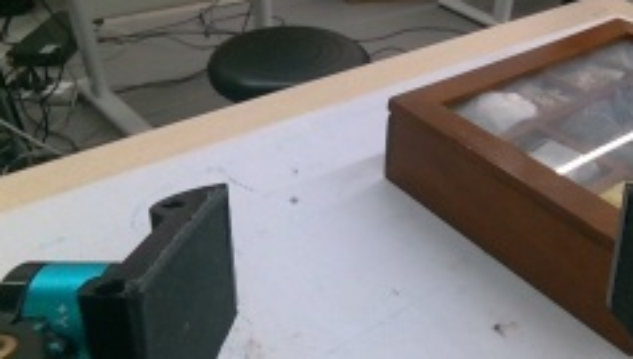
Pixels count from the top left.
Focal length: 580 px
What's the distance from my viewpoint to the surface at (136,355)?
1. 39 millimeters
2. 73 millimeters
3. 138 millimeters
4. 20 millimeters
2
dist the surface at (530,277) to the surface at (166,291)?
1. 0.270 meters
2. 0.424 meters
1
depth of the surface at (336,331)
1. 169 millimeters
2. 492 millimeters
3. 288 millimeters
3
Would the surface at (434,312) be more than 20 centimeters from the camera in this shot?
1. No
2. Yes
2
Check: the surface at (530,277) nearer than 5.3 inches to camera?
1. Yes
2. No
2
